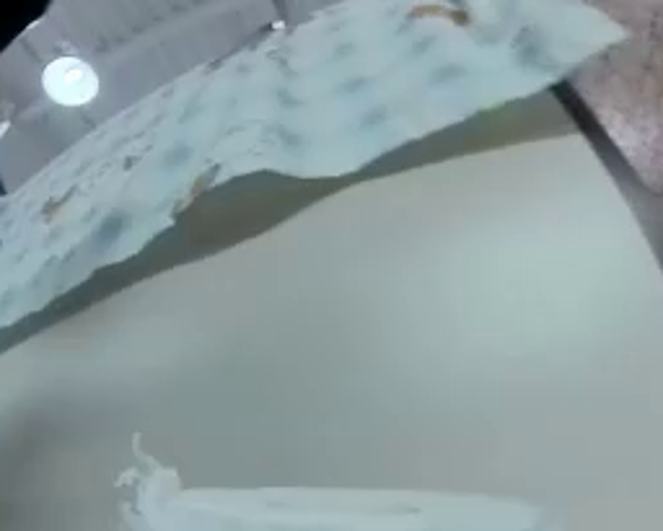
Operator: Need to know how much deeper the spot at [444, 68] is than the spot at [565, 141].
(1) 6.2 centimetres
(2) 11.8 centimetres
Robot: (1) 6.2 centimetres
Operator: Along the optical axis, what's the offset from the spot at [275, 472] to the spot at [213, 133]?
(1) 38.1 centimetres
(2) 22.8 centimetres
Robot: (2) 22.8 centimetres
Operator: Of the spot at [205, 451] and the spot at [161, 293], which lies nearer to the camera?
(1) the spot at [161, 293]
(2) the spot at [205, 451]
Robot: (2) the spot at [205, 451]
